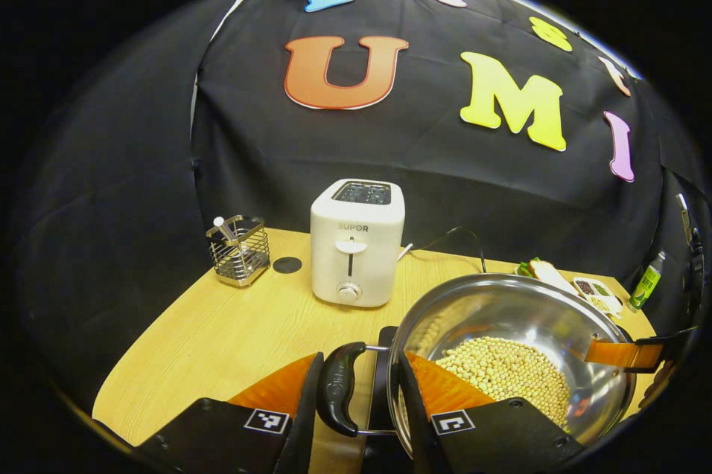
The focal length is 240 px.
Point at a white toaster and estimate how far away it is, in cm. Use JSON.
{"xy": [357, 240], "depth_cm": 25.7}
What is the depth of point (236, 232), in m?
0.35
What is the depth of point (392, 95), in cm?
42.7
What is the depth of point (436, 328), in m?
0.21
